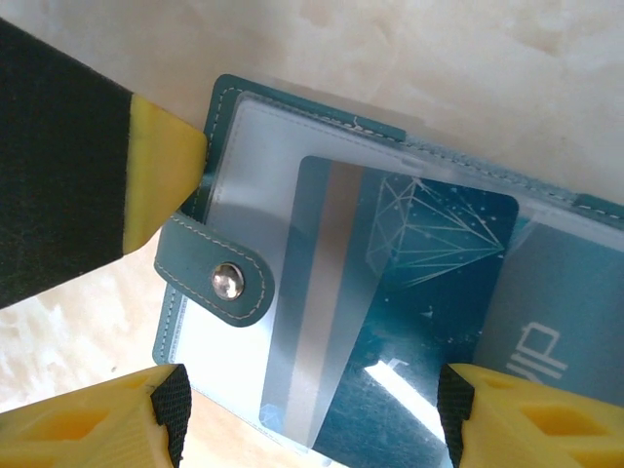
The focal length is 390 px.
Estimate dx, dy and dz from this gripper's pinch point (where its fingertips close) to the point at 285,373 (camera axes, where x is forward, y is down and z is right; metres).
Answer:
(0.026, 0.007, -0.009)

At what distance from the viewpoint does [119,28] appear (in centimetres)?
12.4

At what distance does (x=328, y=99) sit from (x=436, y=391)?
8.5 centimetres

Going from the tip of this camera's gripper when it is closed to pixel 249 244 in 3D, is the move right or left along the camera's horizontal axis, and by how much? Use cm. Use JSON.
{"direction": "left", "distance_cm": 2.0}

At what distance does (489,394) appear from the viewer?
2.86 inches

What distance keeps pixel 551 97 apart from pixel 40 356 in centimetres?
21.2

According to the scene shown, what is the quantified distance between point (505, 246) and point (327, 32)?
0.072m

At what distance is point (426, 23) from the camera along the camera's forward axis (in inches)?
3.76

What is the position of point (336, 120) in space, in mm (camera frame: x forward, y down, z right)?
(105, -32, 7)

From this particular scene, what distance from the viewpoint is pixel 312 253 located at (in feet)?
0.353

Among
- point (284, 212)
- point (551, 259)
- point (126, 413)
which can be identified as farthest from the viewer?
point (284, 212)

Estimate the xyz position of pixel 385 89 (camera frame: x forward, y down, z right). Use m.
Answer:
(0.102, -0.040, 0.020)

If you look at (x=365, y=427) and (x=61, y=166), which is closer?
(x=61, y=166)

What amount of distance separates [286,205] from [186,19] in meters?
0.065

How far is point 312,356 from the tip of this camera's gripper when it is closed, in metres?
0.020

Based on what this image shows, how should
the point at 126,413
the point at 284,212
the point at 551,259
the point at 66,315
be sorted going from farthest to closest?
the point at 66,315, the point at 284,212, the point at 551,259, the point at 126,413

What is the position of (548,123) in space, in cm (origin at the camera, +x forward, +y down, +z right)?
(9.1, -2.8, 5.7)

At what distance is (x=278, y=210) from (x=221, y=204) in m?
0.020

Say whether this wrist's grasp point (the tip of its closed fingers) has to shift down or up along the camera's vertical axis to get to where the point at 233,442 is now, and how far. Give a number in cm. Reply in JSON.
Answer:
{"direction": "down", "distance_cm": 4.1}

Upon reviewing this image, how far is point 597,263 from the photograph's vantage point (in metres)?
0.087

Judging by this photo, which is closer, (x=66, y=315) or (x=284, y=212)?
(x=284, y=212)

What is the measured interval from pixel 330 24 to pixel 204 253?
0.237ft

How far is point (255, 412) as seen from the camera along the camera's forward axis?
0.423 ft

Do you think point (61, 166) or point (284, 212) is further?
point (284, 212)

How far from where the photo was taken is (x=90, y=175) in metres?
0.076

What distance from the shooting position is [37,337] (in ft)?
0.546

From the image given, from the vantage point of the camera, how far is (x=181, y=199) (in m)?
0.110
